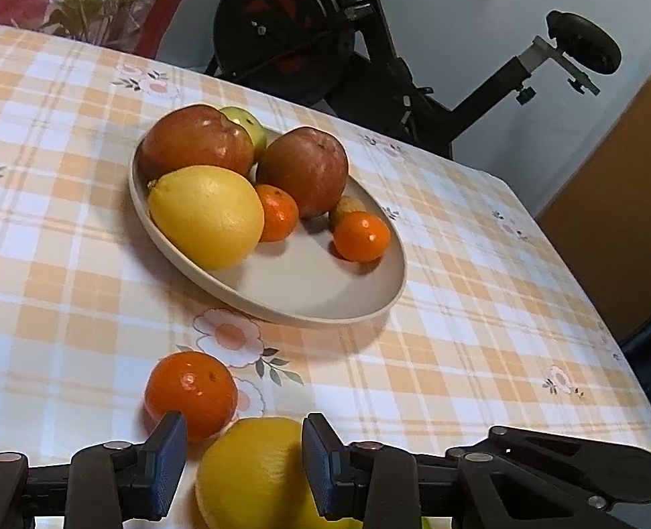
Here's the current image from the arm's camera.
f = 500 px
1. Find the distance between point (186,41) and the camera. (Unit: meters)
1.511 meters
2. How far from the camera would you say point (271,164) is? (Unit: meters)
0.330 meters
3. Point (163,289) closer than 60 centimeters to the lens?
Yep
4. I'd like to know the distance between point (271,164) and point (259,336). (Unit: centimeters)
12.2 centimeters
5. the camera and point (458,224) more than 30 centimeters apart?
Yep
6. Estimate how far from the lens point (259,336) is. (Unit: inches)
10.7 inches
